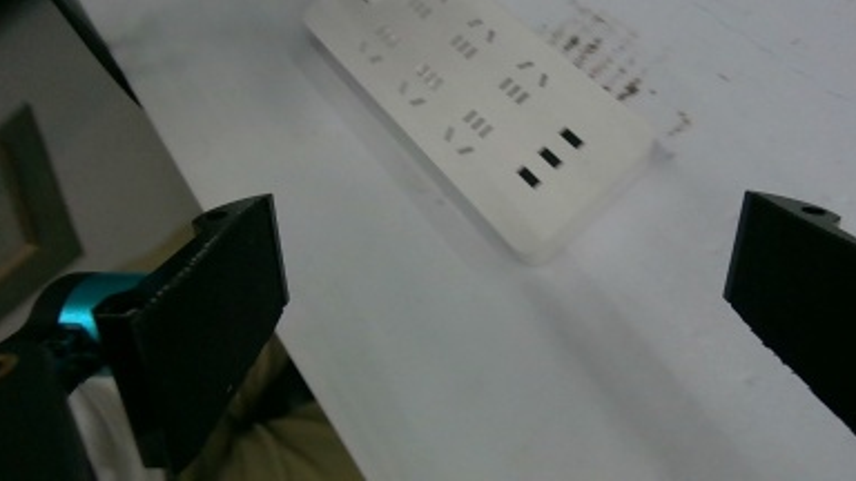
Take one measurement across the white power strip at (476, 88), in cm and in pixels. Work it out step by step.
Physical size ≈ 8.4 cm
Edge pixels: (417, 143), (533, 35)
Size in the image = √((533 - 417)² + (143 - 35)²) = 158 px
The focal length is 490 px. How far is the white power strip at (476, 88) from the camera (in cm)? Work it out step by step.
Depth = focal length × physical size / size in the image = 490 × 8.4 / 158 = 26.1 cm
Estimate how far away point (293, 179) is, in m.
0.304
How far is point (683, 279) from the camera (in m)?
0.228
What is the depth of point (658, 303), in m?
0.228
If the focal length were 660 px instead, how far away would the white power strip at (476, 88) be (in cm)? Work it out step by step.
Depth = focal length × physical size / size in the image = 660 × 8.4 / 158 = 35.1 cm
